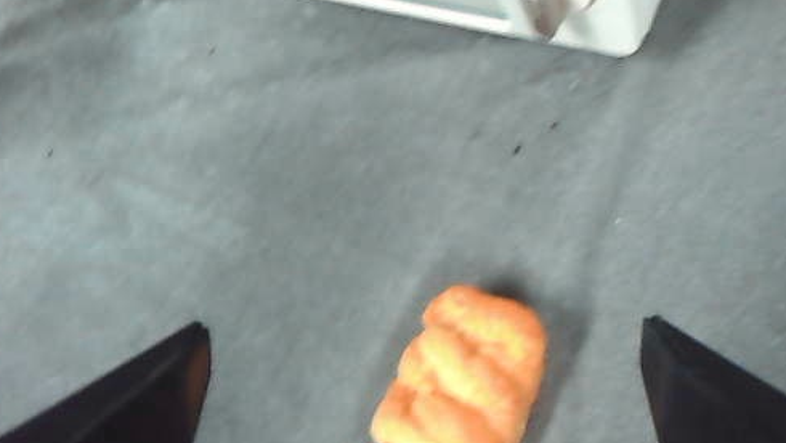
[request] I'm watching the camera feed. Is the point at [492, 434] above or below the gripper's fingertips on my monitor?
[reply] below
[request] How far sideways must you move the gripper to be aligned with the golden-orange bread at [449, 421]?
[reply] 0.9 cm to the right
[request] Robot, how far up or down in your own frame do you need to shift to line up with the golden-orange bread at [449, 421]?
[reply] 12.1 cm down
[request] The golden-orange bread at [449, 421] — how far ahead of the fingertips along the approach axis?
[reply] about 12.3 cm
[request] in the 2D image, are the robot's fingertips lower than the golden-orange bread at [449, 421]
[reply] no
